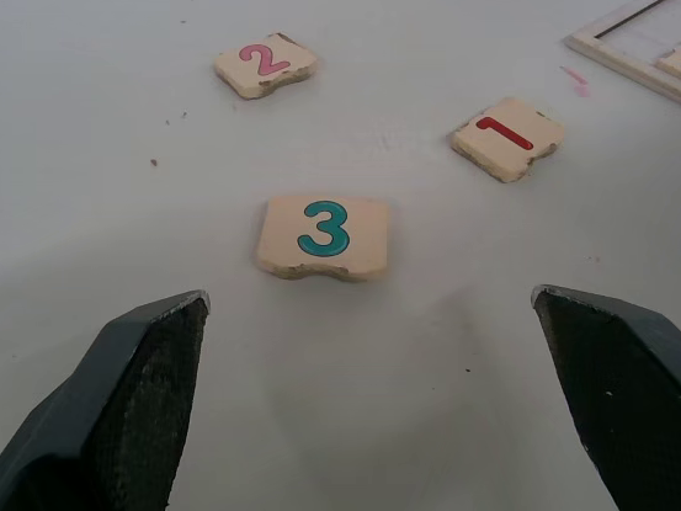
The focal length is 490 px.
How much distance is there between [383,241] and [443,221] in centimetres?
2.4

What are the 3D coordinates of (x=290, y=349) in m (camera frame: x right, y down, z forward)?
(-0.013, 0.023, 0.121)

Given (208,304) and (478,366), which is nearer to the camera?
(208,304)

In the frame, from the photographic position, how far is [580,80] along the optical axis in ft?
0.66

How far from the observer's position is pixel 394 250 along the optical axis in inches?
5.63

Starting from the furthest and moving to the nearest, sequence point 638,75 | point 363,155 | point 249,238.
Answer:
point 638,75 > point 363,155 > point 249,238

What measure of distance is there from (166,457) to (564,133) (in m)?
0.17

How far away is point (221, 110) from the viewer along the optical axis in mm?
175

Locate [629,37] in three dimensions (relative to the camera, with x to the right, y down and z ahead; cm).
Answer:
(13.2, -10.0, 22.2)

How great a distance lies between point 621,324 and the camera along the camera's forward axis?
0.07 m

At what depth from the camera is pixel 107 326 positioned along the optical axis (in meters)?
0.07

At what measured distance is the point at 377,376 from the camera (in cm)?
11.9

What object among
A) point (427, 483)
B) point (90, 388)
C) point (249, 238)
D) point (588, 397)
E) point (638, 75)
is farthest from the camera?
point (638, 75)

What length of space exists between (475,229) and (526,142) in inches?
1.75

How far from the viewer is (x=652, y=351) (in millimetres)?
68

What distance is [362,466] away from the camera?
10.6 cm

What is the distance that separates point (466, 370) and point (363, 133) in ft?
0.30

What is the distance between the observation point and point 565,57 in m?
0.21

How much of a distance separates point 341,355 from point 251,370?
2.2 centimetres

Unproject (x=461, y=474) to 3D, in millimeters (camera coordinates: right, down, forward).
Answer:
(26, 48, 105)

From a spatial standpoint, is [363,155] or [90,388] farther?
[363,155]

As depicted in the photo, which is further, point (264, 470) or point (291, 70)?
point (291, 70)

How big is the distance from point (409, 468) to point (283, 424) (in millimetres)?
29
